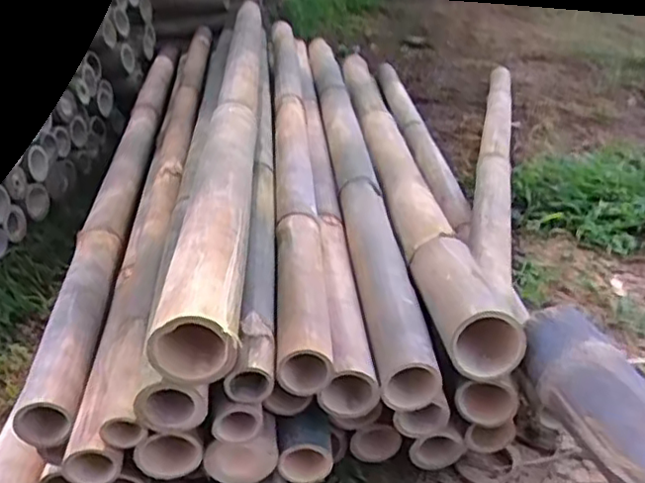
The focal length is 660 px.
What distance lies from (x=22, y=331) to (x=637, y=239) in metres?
1.182

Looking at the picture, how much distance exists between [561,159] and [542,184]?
0.142 meters

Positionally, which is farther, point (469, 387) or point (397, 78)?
point (397, 78)

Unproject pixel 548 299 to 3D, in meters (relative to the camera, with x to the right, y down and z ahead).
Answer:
(0.409, 0.105, 1.190)

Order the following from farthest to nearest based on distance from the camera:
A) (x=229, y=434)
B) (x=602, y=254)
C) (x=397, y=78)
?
(x=397, y=78) > (x=602, y=254) > (x=229, y=434)

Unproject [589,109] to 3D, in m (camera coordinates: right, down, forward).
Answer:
(0.792, -0.392, 1.954)

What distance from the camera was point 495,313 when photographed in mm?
707

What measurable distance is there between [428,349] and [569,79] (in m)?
1.742

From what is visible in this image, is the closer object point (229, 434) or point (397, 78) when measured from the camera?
point (229, 434)

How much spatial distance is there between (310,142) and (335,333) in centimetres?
60.2

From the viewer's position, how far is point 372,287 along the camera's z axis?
838mm

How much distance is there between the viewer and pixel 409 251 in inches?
36.18

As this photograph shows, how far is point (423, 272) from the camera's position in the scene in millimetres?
865

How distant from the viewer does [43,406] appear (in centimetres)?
69.9

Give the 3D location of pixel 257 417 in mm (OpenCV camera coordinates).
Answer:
(-65, 176, 658)

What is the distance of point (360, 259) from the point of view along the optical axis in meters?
0.905

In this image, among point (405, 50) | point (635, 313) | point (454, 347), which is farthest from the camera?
point (405, 50)

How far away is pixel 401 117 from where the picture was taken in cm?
181.2

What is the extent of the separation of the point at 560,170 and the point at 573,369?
2.979ft

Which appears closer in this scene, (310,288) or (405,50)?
(310,288)

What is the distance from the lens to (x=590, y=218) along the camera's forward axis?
4.520 feet

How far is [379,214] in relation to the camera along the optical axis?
101.7cm

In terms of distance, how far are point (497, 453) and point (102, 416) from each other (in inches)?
19.38
